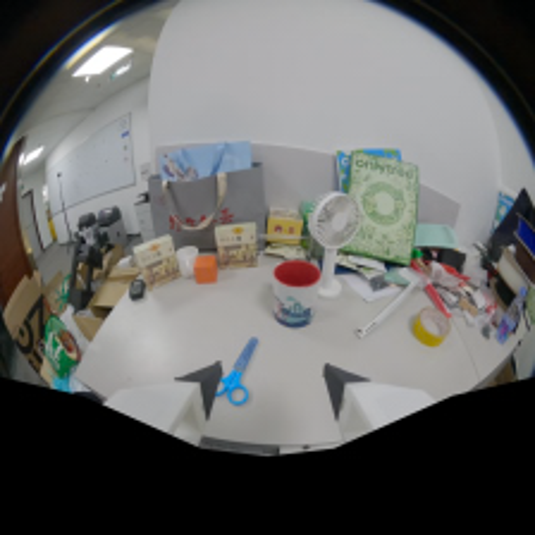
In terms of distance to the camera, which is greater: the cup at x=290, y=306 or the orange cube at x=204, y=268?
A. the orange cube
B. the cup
A. the orange cube
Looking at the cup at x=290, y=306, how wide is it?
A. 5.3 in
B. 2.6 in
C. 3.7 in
B. 2.6 in
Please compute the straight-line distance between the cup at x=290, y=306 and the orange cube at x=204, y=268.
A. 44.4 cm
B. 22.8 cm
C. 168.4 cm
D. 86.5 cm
B. 22.8 cm
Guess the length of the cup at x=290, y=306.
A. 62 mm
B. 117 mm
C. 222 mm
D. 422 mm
B. 117 mm
